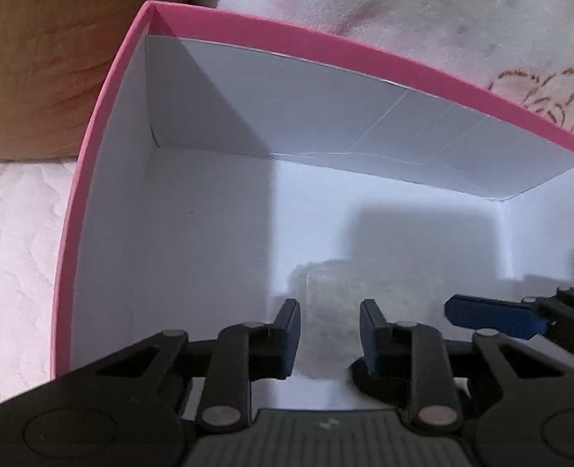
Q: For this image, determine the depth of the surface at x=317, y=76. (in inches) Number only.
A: 5.8
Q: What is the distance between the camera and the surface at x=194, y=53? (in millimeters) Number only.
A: 135
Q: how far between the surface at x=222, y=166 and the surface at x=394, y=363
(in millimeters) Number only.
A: 157
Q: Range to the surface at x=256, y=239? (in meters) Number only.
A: 0.212
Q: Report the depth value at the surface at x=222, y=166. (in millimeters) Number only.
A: 217
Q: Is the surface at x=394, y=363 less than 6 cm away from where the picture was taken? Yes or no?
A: No
